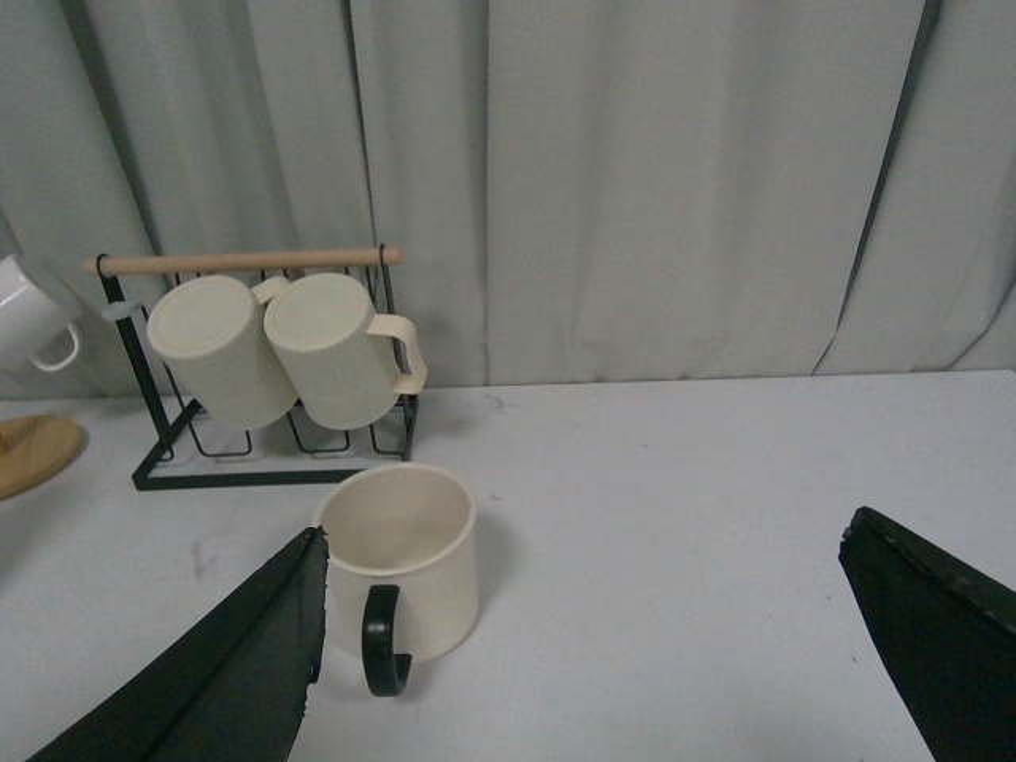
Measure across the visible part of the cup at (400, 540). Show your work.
True size: about 12.0 cm
Endpoints: (387, 465), (423, 661)
Size in pixels = sqrt((423 - 387)^2 + (661 - 465)^2) = 199 px
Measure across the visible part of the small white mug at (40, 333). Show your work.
True size: about 7.9 cm
Endpoints: (40, 272), (40, 369)
Size in pixels = 369 - 272 = 97 px
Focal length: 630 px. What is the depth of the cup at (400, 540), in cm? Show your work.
Depth = focal length * true size / size in pixels = 630 * 12.0 / 199 = 38.0 cm
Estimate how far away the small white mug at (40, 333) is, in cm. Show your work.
Depth = focal length * true size / size in pixels = 630 * 7.9 / 97 = 51.3 cm
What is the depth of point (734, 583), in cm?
42.7
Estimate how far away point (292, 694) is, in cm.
8.5
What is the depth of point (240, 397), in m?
0.45
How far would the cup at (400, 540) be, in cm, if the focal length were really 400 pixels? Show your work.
Depth = focal length * true size / size in pixels = 400 * 12.0 / 199 = 24.1 cm
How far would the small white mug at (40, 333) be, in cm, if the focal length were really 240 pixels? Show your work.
Depth = focal length * true size / size in pixels = 240 * 7.9 / 97 = 19.5 cm
